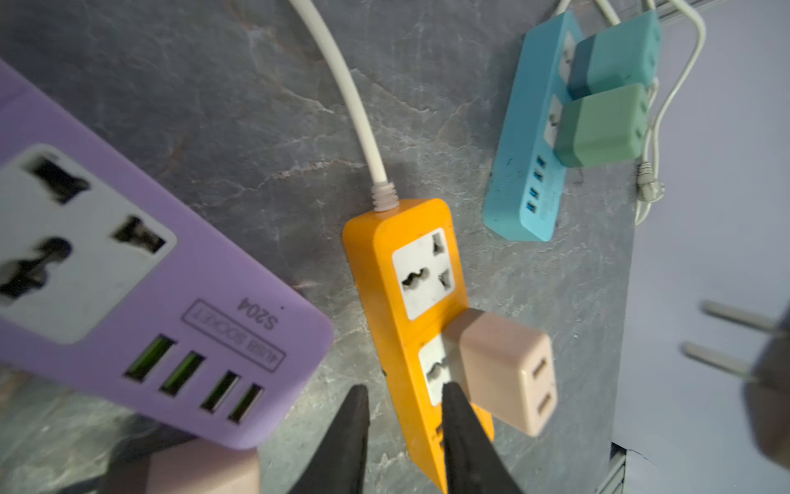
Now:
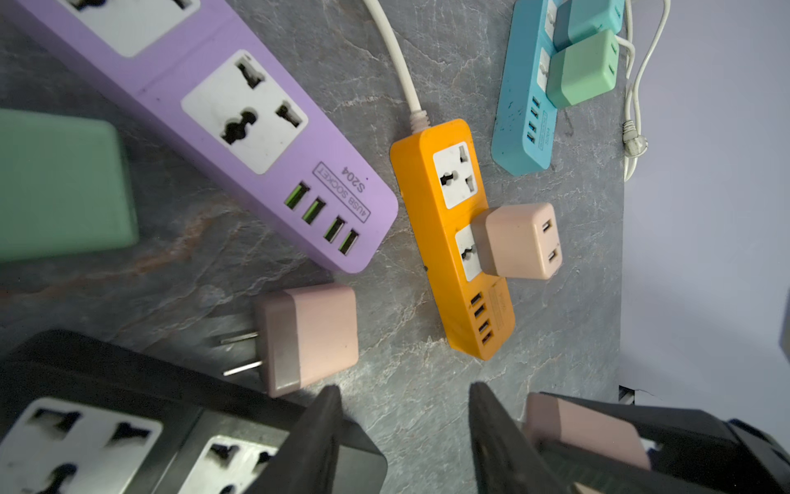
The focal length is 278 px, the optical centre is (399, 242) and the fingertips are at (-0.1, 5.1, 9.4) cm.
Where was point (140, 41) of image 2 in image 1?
out of view
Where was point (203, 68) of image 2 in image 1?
out of view
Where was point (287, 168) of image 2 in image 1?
[132, 321]
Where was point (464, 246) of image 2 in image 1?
[432, 361]
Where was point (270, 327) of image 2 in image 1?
out of view
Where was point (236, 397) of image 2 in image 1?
out of view
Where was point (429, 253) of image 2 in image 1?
[387, 360]
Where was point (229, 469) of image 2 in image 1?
out of view
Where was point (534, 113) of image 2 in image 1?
[537, 175]
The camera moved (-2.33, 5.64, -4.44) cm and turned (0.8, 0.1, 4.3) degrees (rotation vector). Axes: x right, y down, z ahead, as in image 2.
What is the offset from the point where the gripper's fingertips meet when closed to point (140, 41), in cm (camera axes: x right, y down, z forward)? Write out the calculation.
In image 1: out of view, so can't triangulate
Depth by eye ≈ 9.1 cm
Right of the camera ≈ -8.6 cm
Down from the camera ≈ -6.2 cm
Offset = (right, down, depth) - fingertips = (-8.6, -6.2, 9.1) - (-0.1, 5.1, 9.4) = (-8.5, -11.3, -0.3) cm
If I closed now, would that point be between the fingertips? no
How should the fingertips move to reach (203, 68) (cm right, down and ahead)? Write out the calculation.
In image 1: out of view, so can't triangulate
Depth by eye ≈ 10.1 cm
Right of the camera ≈ -7.2 cm
Down from the camera ≈ -5.9 cm
Offset = (right, down, depth) - fingertips = (-7.2, -5.9, 10.1) - (-0.1, 5.1, 9.4) = (-7.1, -11.0, 0.7) cm
If I closed now, would that point be between the fingertips? no
